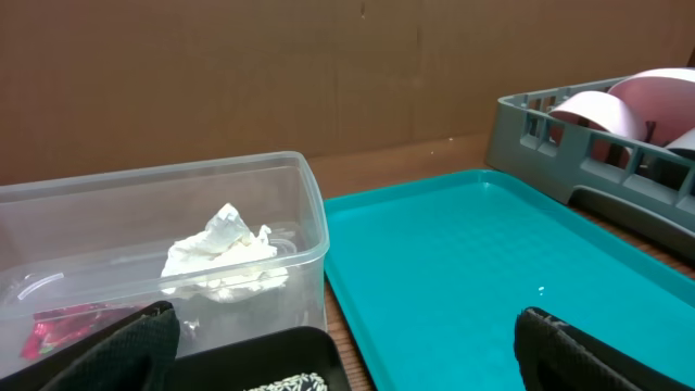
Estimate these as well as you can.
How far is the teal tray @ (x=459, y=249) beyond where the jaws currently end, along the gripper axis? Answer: Approx. 24.8 cm.
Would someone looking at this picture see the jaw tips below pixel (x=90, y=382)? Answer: No.
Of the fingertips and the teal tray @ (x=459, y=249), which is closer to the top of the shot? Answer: The teal tray @ (x=459, y=249) is nearer the top of the shot than the fingertips.
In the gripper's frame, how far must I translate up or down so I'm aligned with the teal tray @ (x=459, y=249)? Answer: The gripper should go 14.7 cm down.
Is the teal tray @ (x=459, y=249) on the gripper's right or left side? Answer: The answer is right.
